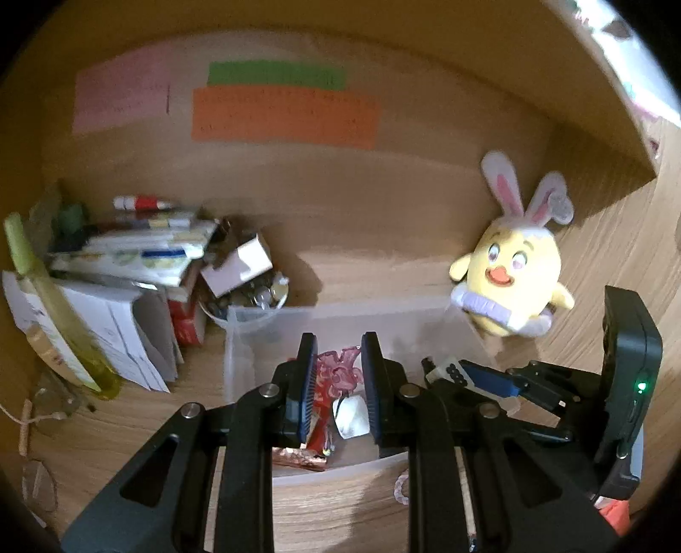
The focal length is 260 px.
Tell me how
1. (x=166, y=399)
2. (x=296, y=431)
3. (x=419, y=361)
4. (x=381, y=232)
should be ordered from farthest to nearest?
(x=381, y=232), (x=419, y=361), (x=166, y=399), (x=296, y=431)

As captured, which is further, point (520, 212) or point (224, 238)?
point (520, 212)

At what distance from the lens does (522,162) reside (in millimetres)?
325

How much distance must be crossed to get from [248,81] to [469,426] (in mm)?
313

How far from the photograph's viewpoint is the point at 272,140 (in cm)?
25.1

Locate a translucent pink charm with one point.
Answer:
(341, 370)

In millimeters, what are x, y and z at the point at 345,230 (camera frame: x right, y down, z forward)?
(7, -60, 344)

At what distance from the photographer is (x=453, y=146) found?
0.977 ft

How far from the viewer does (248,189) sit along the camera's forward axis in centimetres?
27.9

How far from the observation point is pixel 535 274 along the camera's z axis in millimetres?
284

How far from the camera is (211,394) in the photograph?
233 mm

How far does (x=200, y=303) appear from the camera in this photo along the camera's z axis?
0.855 feet

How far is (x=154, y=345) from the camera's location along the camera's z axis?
0.623ft

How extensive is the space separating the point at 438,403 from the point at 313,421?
0.560ft

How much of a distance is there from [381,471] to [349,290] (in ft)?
0.88

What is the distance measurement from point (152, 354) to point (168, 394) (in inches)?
2.70

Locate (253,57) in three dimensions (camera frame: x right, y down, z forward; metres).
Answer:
(-0.089, -0.223, 0.187)

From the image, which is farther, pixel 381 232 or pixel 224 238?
pixel 381 232
